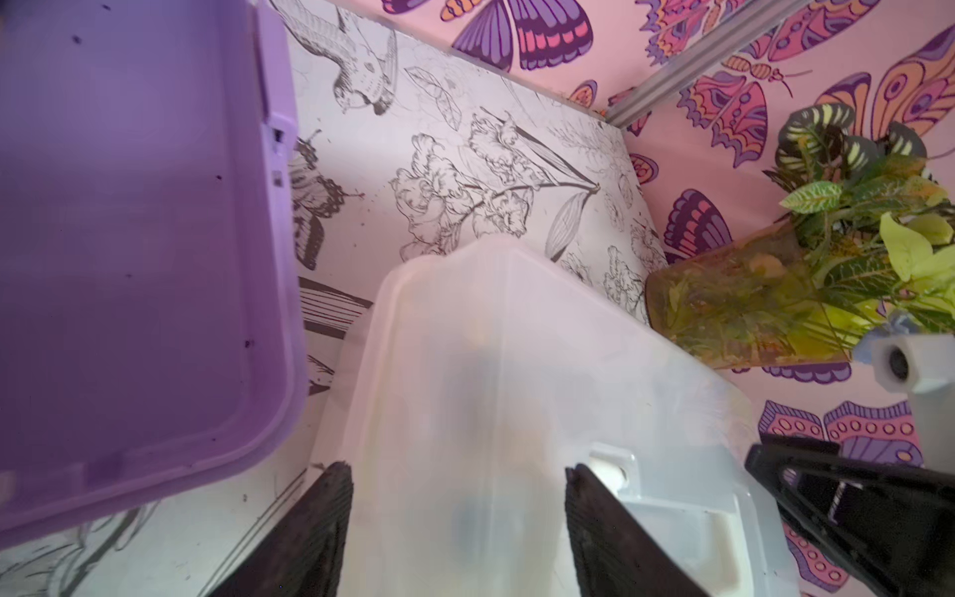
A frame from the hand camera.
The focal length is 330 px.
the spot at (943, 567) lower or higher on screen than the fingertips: Lower.
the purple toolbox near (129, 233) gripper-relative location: Left by 153 millimeters; up by 42 millimeters; forward by 86 millimeters.
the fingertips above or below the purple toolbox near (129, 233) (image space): Below.
